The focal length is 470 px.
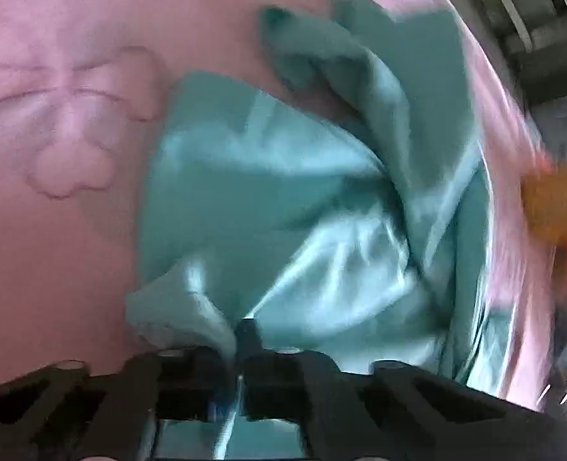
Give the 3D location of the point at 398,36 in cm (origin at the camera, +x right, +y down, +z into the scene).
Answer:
(7.0, -11.3, 25.3)

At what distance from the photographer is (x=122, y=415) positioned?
0.239 ft

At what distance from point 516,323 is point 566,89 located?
2.099 metres

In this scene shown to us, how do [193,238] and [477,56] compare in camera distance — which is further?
[477,56]

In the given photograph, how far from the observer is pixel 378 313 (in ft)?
0.724

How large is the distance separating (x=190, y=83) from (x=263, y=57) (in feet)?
0.204

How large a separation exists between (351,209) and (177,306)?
10.0cm

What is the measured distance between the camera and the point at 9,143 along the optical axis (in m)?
0.133

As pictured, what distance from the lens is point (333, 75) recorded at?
23.8 cm

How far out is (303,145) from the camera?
19.3 cm

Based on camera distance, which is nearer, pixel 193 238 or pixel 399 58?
pixel 193 238

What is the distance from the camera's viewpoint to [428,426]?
0.235 ft

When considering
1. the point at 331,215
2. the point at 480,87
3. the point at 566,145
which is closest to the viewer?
the point at 331,215

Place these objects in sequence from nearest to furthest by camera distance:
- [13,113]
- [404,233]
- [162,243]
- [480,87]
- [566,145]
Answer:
[13,113], [162,243], [404,233], [480,87], [566,145]

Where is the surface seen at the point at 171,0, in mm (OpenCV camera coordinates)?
(-50, -106, 192)

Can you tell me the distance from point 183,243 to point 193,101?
0.058 m

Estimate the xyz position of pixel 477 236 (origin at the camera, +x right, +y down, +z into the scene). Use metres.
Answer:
(0.117, 0.004, 0.263)

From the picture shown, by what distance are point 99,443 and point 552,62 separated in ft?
8.658

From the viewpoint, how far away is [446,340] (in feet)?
0.862

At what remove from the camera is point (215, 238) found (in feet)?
0.557

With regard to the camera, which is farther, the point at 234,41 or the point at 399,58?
the point at 399,58

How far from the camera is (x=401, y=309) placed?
233mm

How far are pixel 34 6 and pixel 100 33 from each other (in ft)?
0.098
